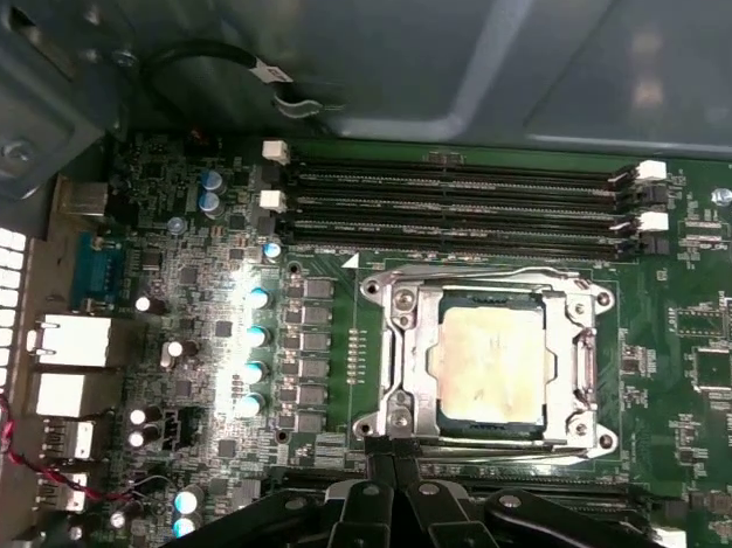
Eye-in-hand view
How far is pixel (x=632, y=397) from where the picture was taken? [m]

0.183

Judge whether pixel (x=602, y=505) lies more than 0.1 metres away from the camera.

Yes

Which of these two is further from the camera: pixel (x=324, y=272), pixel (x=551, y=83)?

pixel (x=324, y=272)

